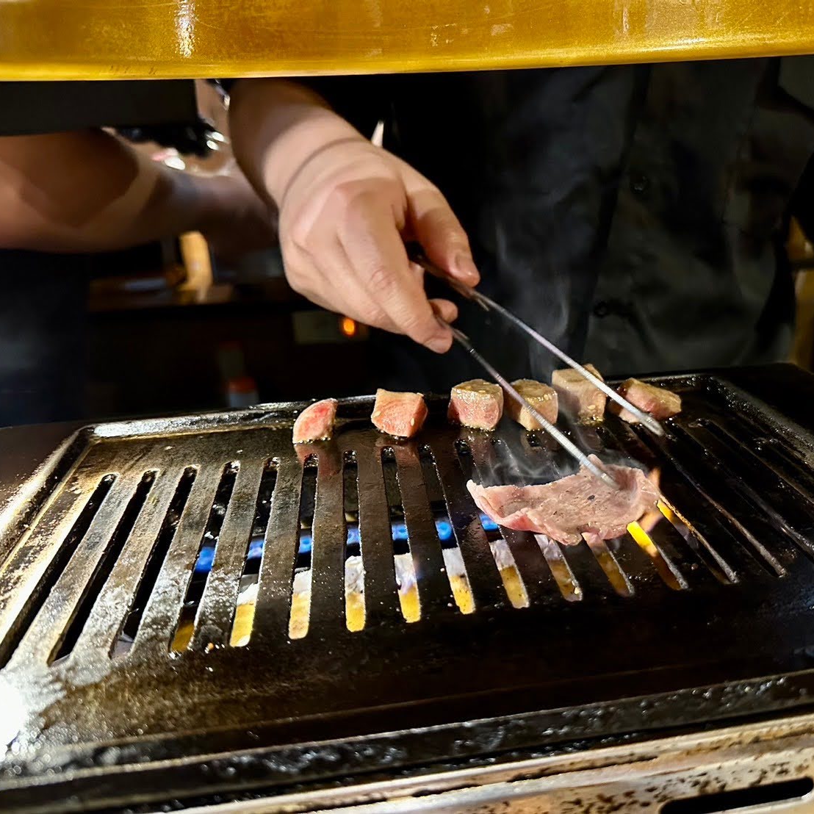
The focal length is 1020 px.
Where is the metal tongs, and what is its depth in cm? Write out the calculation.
Pixel: (549, 347)
Edges: (408, 250), (616, 484)
Span in the image = sqrt((616 - 408)^2 + (484 - 250)^2) = 313 px
Real span ≈ 18.6 cm
Distance from the camera = focal length * real span / span in the image = 1020 * 18.6 / 313 = 60.6 cm
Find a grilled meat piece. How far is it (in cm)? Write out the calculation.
Pixel: (572, 504)
Edges: (480, 508), (659, 497)
Span in the image = sqrt((659 - 480)^2 + (508 - 497)^2) = 179 px
Real span ≈ 9.0 cm
Distance from the camera = focal length * real span / span in the image = 1020 * 9.0 / 179 = 51.3 cm
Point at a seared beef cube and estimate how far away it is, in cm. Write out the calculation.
Pixel: (646, 400)
Edges: (612, 402), (682, 405)
Span in the image = sqrt((682 - 612)^2 + (405 - 402)^2) = 70 px
Real span ≈ 4.2 cm
Distance from the camera = focal length * real span / span in the image = 1020 * 4.2 / 70 = 61.2 cm
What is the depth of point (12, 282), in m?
0.800
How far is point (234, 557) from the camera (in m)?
0.490
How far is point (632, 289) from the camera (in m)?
0.795
